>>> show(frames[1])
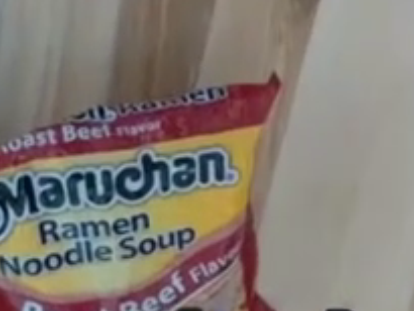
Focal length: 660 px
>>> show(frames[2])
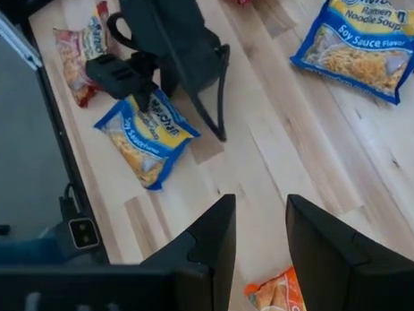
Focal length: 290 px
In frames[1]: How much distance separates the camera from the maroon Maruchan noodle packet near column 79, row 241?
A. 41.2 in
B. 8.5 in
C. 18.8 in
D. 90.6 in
B

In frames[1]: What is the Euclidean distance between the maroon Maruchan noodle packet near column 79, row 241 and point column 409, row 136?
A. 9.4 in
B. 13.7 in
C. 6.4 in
C

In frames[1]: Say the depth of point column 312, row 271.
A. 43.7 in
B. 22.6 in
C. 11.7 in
C

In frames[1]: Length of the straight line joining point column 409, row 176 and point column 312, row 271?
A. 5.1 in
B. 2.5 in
B

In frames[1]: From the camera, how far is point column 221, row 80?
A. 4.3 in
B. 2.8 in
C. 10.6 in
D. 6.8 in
C

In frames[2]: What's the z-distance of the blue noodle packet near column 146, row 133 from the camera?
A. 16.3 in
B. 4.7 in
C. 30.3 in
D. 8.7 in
A

